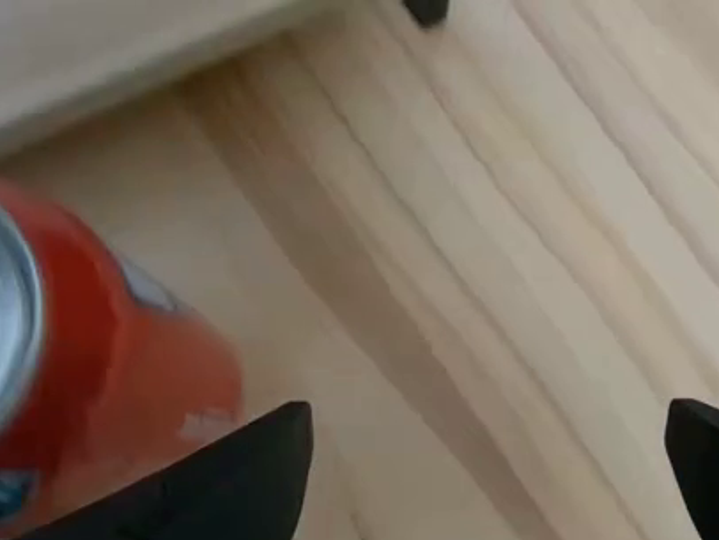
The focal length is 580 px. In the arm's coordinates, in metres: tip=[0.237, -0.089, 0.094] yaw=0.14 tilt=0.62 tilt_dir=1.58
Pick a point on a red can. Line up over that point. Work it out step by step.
Red can: pixel (62, 381)
Spot straight below the gripper: (444, 444)
Error right in the image ~ -0.076 m
Error up in the image ~ 0.005 m
Image right, in the arm's axes = (cos(yaw), sin(yaw)) = (cos(0.14), sin(0.14)) = (0.990, 0.140)
Image up, in the arm's axes = (-sin(yaw), cos(yaw)) = (-0.140, 0.990)
Move = error right * image right + error up * image up = -0.076 * (0.990, 0.140) + 0.005 * (-0.140, 0.990) = (-0.076, -0.006) m
New position = tip + move = (0.237, -0.089) + (-0.076, -0.006) = (0.161, -0.095) m
Length of the move = sqrt((-0.076)**2 + (-0.006)**2) = 0.076 m
Lined up already (within 0.02 m)? 0.076 >= 0.02, so no
